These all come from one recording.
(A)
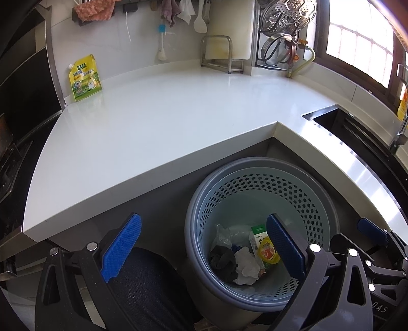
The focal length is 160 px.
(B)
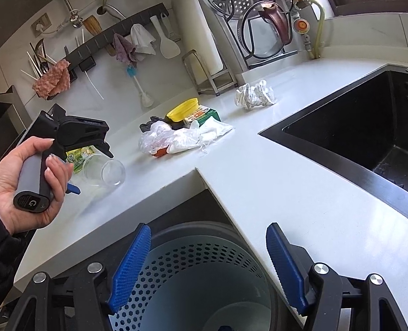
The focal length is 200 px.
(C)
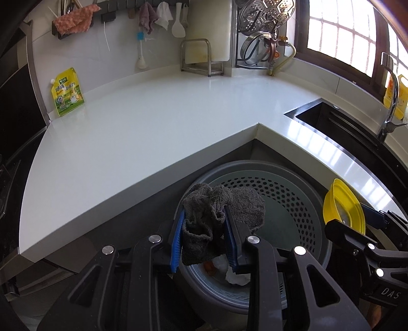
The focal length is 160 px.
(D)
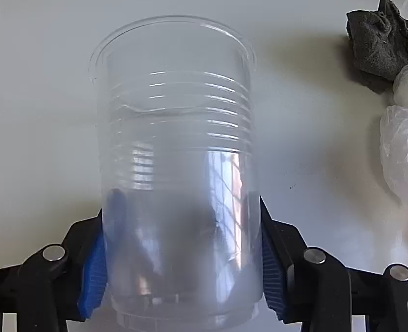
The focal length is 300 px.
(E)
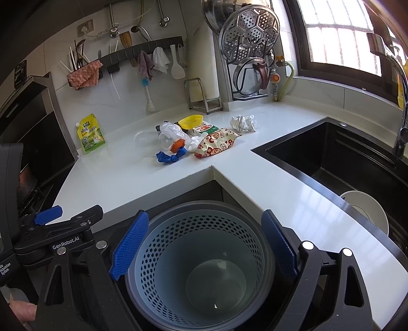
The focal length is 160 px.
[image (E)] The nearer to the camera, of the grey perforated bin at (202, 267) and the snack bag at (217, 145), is the snack bag.
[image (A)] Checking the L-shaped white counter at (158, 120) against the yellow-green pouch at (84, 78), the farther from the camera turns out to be the yellow-green pouch.
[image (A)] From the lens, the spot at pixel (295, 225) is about 31 centimeters away.
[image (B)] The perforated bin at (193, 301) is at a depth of 34 centimeters.
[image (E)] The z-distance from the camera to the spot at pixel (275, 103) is 66 centimeters.
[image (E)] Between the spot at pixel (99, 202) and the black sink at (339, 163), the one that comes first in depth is the spot at pixel (99, 202).
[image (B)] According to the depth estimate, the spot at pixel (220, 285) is 33 centimeters from the camera.
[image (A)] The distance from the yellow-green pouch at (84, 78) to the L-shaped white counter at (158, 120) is 50 centimeters.
